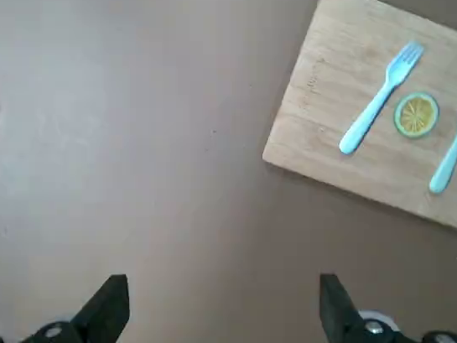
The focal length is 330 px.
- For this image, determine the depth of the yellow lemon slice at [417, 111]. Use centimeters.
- approx. 43.0 centimeters
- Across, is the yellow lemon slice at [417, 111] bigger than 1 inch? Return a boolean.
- true
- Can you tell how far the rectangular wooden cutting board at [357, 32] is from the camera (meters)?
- approx. 0.413 meters
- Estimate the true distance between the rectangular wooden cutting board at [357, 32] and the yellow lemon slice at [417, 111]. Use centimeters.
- approx. 13.1 centimeters
